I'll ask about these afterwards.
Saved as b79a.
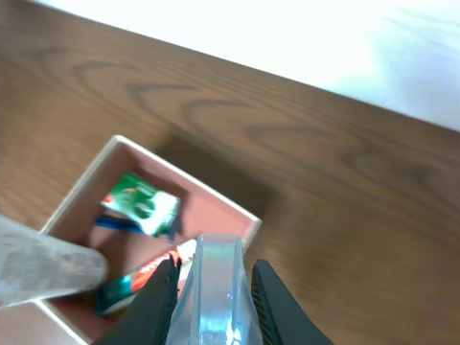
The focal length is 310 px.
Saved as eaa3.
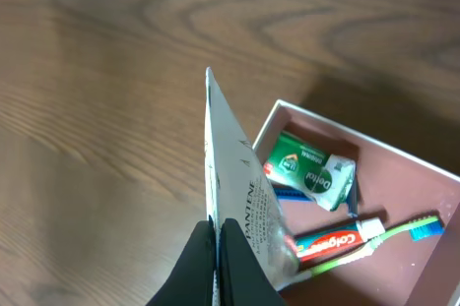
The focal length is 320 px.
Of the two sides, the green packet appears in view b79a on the left.
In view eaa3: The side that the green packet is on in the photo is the right.
